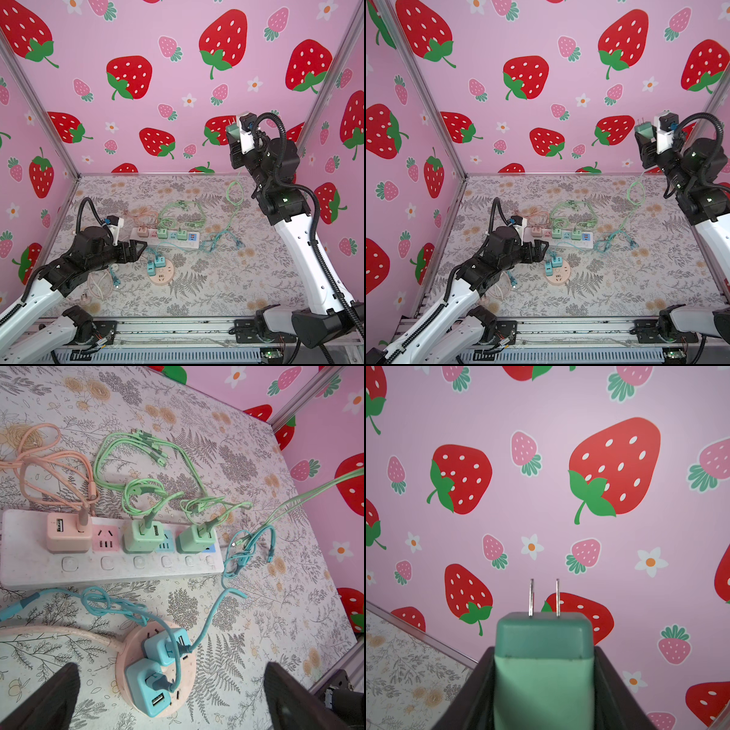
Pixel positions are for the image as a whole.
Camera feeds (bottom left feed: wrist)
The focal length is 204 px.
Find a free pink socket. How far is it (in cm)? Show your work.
Position in the image: (105, 537)
Endpoints: (106, 525), (106, 551)
Size in pixels = 551 - 525 = 26 px
True size ≈ 3.3 cm
Distance from the camera = focal length × true size / size in pixels = 204 × 3.3 / 26 = 25.9 cm
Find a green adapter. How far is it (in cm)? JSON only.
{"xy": [142, 537], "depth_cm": 23.6}
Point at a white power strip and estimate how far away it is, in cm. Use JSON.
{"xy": [111, 568], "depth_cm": 25.2}
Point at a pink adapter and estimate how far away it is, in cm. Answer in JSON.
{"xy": [68, 536], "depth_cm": 19.4}
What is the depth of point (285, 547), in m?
0.532
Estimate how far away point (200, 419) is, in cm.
50.6
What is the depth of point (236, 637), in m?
0.360
